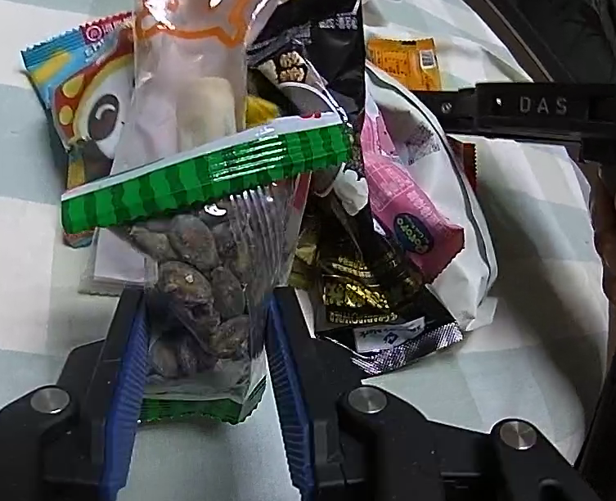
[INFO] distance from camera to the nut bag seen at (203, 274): 4 in
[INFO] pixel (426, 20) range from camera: 16 in
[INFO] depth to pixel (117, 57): 6 in
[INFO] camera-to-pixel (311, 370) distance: 4 in
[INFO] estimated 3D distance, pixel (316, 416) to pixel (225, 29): 4 in
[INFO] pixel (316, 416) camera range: 3 in
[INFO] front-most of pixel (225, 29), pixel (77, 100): pixel (225, 29)
